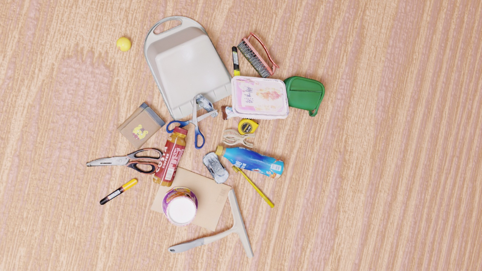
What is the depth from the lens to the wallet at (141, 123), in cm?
101.8
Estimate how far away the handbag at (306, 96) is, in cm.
110.7
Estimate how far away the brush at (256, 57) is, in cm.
107.2
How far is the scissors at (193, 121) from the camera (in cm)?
103.0
